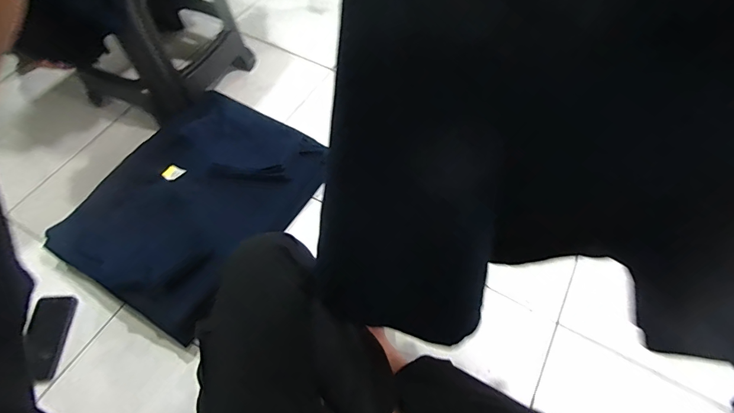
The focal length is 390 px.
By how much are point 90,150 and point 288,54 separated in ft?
1.92

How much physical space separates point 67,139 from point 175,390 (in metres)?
0.69

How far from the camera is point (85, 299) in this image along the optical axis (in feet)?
2.63

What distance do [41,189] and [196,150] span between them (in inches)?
15.95

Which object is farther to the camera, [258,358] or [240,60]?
[240,60]

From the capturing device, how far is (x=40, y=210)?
0.88m

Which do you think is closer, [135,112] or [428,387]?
[428,387]

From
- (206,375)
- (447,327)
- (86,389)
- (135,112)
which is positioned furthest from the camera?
(135,112)

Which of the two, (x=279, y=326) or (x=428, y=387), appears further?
(x=428, y=387)

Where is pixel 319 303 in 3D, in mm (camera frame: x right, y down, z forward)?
(-74, 151, 603)

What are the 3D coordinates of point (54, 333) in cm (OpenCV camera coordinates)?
(-61.0, 24.8, 75.9)

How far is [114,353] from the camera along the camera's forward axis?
0.75 meters

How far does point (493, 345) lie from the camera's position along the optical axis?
76.7cm

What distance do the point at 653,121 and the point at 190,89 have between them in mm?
932

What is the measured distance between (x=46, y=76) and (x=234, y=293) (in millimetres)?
951

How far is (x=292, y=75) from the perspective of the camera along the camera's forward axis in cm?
112.2

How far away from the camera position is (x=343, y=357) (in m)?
0.62

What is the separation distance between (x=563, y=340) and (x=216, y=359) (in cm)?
64.4

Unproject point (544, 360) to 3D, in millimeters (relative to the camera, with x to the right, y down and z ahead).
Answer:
(343, 298, 754)

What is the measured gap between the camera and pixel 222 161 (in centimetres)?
83.0

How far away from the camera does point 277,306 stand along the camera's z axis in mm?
598

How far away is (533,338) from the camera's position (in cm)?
76.0

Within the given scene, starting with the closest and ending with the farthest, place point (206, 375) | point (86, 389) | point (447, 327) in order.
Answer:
point (206, 375), point (447, 327), point (86, 389)
